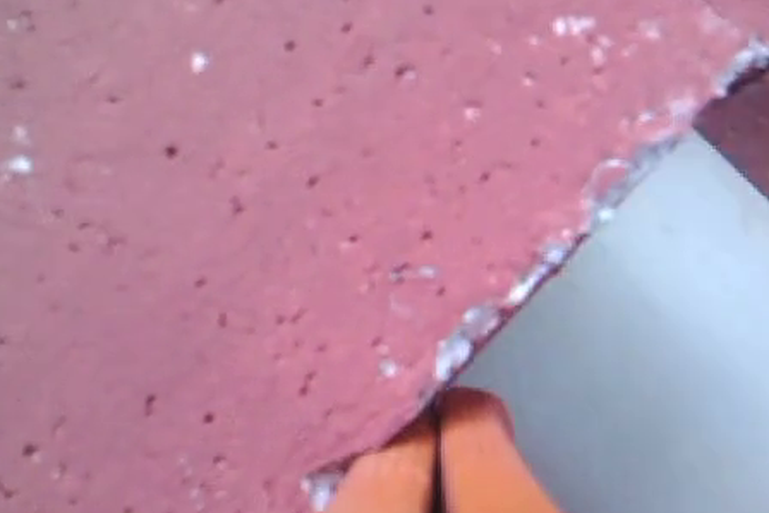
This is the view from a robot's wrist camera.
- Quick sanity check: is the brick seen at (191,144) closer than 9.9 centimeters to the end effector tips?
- yep
